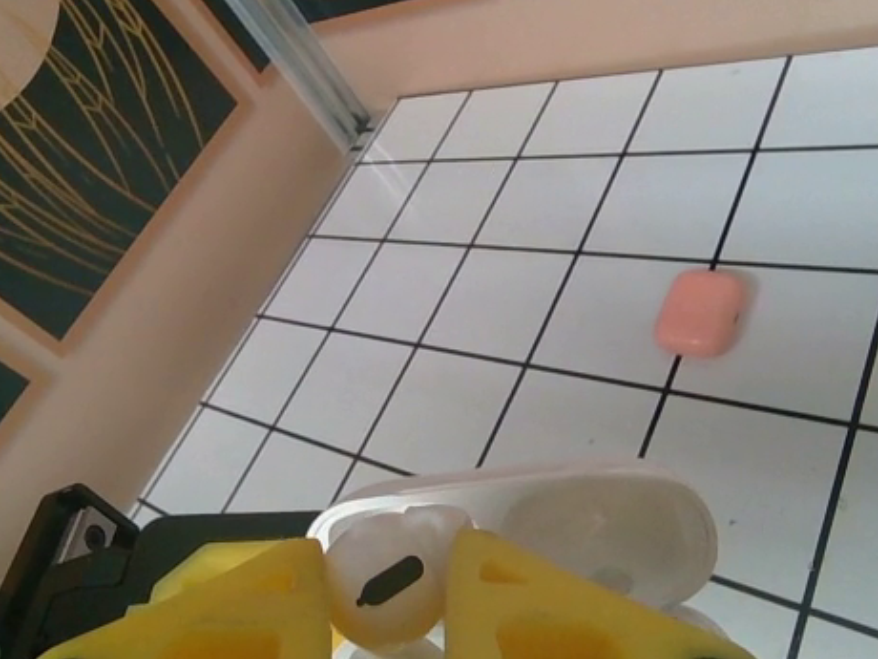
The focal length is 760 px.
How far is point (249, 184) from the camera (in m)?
0.82
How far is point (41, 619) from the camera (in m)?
0.14
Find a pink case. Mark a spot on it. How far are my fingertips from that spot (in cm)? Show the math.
Where the fingertips would meet: at (388, 582), depth ≈ 9.3 cm
Pink case: at (697, 323), depth ≈ 45.4 cm
Forward = object depth - fingertip depth = 45.4 - 9.3 = 36.1 cm
Right of the fingertips ≈ 19.5 cm
Down from the fingertips ≈ -2.3 cm
Total distance = √(forward² + right² + down²) = √(36.1² + 19.5² + (-2.3)²) = 41.1 cm
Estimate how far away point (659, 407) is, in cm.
45.3
